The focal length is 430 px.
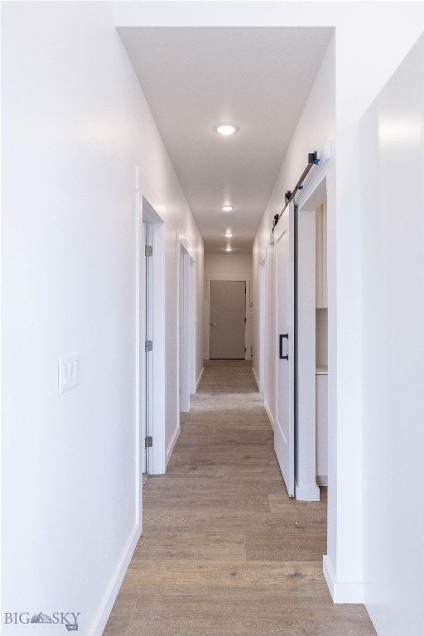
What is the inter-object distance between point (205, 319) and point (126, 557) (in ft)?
26.8

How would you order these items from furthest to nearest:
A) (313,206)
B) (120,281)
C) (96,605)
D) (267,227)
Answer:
(267,227)
(313,206)
(120,281)
(96,605)

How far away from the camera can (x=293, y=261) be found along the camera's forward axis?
2893mm

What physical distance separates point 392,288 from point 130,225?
1.30 m

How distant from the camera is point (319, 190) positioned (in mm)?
2332

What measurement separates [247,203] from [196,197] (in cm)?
66

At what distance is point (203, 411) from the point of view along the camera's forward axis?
5258mm

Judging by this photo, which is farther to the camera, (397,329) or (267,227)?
(267,227)

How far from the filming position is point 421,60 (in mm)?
1293

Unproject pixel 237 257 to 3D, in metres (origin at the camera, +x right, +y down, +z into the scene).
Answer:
(0.60, -1.43, 10.28)

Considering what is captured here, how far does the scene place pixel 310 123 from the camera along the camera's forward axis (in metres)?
2.48

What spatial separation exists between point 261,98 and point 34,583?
2.60 metres

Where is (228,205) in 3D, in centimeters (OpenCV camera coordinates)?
(20, -142, 544)

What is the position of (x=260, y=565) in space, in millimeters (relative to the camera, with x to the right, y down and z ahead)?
(238, 1213, 2115)

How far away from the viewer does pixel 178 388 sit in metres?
4.07

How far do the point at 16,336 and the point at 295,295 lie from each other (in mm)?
2151

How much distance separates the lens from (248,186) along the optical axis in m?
4.55

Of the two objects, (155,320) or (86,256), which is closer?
(86,256)

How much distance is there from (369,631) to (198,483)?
5.28 feet

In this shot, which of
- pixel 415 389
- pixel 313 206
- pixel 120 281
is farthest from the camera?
pixel 313 206

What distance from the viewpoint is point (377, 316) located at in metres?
1.67

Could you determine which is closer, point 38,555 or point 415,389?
point 38,555

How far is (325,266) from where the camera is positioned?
3.20 metres
